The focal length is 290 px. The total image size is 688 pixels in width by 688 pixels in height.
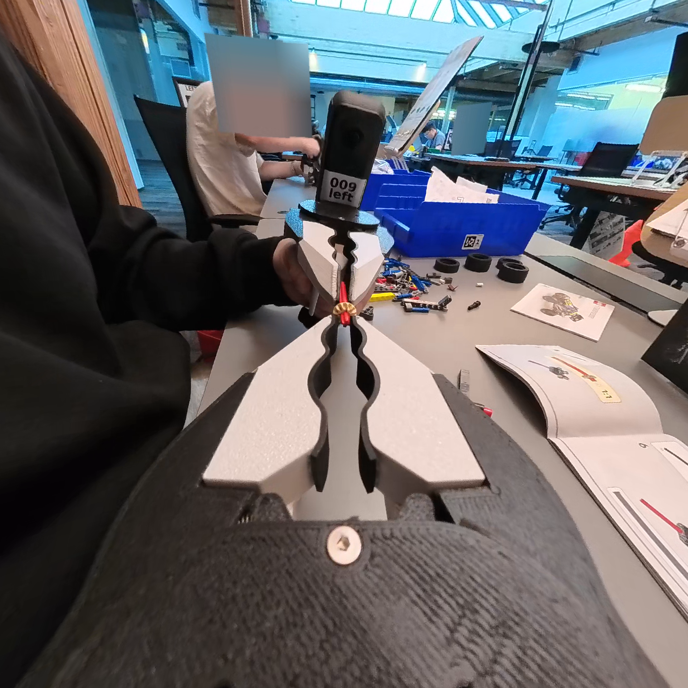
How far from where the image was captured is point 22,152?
8.25 inches

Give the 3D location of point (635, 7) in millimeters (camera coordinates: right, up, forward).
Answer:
(4480, 5162, 4430)

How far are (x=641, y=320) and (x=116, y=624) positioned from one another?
23.25 inches

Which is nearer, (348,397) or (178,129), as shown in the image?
(348,397)

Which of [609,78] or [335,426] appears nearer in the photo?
[335,426]

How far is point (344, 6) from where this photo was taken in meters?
4.846

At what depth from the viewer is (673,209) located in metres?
0.374

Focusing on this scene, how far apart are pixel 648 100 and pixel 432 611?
23.772 feet

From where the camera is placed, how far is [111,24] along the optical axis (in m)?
3.620

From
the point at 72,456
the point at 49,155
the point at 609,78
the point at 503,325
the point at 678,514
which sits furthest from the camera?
the point at 609,78

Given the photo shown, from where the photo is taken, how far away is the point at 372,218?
26.6 centimetres

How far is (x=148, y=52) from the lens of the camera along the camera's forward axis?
12.750 feet

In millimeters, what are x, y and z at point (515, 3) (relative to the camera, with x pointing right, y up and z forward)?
(2618, 5216, 4416)

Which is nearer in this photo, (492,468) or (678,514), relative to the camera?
(492,468)

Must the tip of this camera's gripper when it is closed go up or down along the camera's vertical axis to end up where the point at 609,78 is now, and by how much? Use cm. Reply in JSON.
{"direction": "up", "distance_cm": 443.4}

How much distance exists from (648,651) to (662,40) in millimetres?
7960

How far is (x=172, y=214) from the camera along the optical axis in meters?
3.333

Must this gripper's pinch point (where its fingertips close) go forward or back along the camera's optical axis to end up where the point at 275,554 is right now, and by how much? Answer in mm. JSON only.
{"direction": "back", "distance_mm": 104}

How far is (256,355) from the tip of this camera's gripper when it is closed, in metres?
0.169

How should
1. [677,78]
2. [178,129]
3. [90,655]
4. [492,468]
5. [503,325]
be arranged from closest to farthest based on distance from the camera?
[90,655] → [492,468] → [503,325] → [178,129] → [677,78]

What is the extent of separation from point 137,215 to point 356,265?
32.8cm

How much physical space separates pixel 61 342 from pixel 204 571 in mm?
236

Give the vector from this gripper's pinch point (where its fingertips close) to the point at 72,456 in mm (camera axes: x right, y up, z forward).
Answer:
(-148, -76, 5)

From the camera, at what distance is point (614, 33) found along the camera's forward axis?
4780mm

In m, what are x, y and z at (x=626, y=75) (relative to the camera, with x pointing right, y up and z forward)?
(4.594, 4.361, 4.693)

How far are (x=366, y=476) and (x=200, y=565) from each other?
0.043m

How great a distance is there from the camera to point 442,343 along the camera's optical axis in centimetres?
33.3
